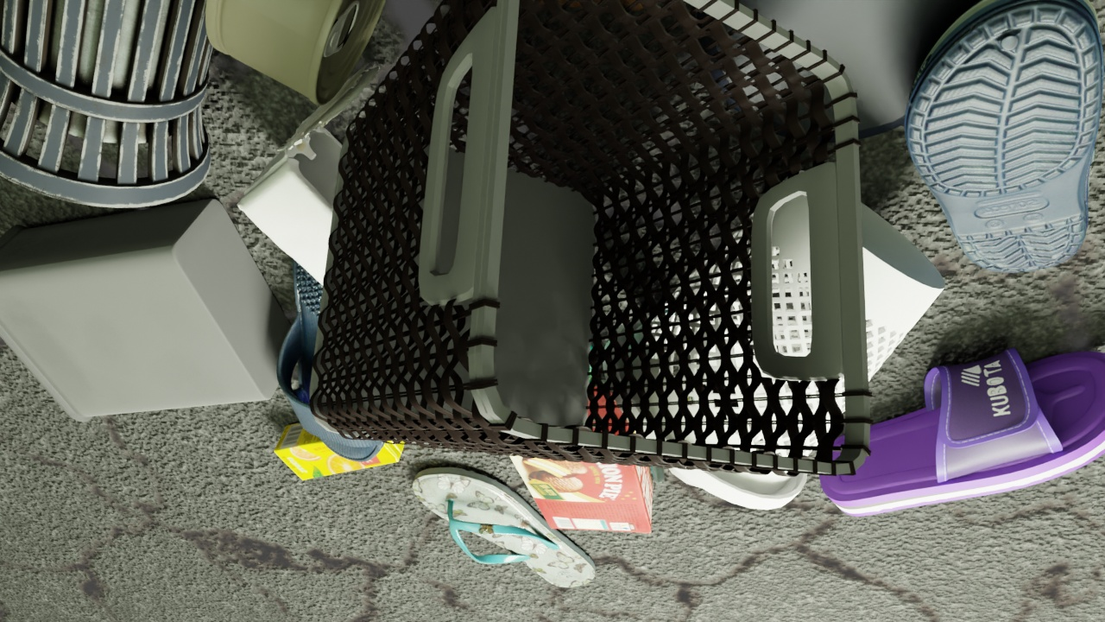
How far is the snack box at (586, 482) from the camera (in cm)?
78.0
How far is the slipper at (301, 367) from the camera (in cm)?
74.7
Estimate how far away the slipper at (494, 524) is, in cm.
94.2
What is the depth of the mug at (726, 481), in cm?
76.5
